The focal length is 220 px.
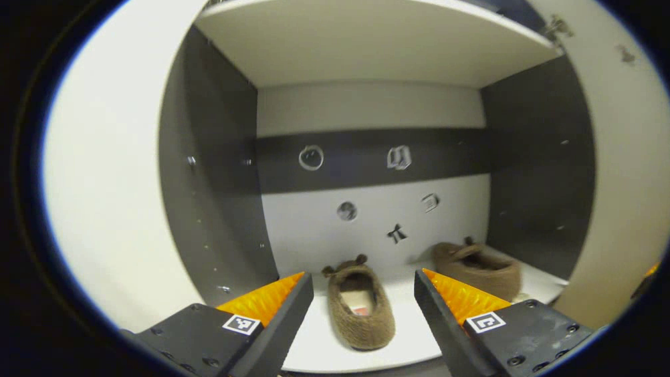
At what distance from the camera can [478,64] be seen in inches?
9.57

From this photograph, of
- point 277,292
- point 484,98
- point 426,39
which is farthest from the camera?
point 484,98

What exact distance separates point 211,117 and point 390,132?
300mm

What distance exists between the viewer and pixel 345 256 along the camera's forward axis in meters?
0.415

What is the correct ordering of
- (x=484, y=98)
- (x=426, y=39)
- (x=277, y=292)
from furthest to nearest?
(x=484, y=98), (x=426, y=39), (x=277, y=292)

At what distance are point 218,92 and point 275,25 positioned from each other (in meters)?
0.116

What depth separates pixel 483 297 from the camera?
81 millimetres

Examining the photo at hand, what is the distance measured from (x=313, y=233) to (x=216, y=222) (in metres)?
0.219

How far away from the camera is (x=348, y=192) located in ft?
1.286

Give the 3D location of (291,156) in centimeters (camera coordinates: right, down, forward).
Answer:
(-8.1, -6.6, 38.2)

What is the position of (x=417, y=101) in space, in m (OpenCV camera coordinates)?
(0.159, -0.193, 0.364)

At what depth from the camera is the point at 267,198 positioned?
393mm

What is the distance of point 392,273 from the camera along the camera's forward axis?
15.69 inches

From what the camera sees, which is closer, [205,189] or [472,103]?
[205,189]

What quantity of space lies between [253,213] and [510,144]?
19.73 inches

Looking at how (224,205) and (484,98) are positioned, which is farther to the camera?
(484,98)

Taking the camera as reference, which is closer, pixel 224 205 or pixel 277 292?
pixel 277 292

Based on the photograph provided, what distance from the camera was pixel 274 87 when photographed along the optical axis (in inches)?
14.30

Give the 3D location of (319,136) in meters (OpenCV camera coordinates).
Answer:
(-0.030, -0.106, 0.376)

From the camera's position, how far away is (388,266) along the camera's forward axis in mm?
421

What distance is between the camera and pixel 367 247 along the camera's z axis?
41.2cm

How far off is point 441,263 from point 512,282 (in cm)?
15.4

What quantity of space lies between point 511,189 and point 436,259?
0.224 metres
